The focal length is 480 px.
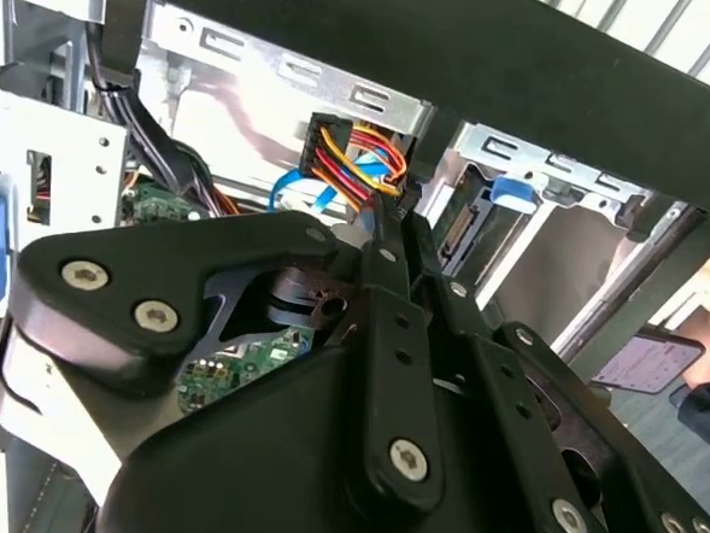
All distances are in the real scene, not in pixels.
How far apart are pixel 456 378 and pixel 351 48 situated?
0.298 ft

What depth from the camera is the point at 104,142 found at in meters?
0.150

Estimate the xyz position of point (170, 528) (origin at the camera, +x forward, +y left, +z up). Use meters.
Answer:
(0.054, 0.021, -0.029)

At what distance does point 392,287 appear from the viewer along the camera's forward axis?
112 mm

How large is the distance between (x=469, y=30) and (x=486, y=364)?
0.296ft

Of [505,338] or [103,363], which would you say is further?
[505,338]

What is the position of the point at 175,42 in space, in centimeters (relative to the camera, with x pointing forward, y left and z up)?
(12.9, 4.9, 6.1)

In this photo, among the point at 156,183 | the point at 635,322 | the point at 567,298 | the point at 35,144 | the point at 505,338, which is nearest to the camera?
the point at 505,338

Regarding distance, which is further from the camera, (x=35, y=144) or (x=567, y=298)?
(x=567, y=298)

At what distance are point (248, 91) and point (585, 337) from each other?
9.46 inches

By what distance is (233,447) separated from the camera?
2.58 inches

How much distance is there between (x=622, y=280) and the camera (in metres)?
0.197

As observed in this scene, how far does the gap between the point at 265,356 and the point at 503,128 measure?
0.328m

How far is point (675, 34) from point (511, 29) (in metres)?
0.256

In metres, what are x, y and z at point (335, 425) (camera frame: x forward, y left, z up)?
(0.077, 0.003, -0.025)

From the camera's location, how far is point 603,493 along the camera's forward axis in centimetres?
9.4

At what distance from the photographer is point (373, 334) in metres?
0.090

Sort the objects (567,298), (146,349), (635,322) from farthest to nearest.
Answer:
1. (567,298)
2. (635,322)
3. (146,349)

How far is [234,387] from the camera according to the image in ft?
1.466

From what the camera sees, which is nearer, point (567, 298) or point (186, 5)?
point (186, 5)

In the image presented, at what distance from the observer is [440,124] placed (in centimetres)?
14.8

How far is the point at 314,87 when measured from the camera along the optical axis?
0.138 metres

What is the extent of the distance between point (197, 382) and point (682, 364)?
492 mm
